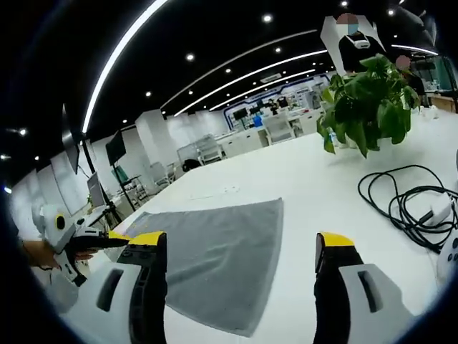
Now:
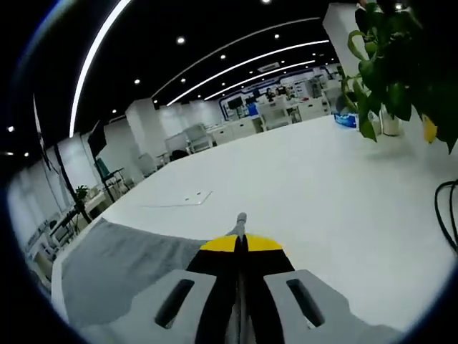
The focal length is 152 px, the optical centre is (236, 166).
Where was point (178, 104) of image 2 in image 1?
[185, 115]
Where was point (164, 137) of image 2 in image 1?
[175, 146]
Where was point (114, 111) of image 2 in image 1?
[124, 121]
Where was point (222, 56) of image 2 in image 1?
[228, 70]
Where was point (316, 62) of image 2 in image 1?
[316, 71]
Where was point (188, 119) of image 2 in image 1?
[195, 129]
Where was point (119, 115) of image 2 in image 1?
[129, 125]
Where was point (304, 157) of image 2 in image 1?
[295, 163]
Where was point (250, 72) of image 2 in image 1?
[254, 83]
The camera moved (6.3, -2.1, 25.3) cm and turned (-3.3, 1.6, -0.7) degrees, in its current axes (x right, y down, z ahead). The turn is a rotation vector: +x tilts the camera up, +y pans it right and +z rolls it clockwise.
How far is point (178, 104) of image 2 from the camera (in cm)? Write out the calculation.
Match in image 1: (185, 115)
Lens distortion: too large to triangulate
Estimated depth: about 571.2 cm
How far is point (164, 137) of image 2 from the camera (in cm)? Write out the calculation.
Match in image 1: (175, 146)
Lens distortion: too large to triangulate
Estimated depth: about 426.9 cm
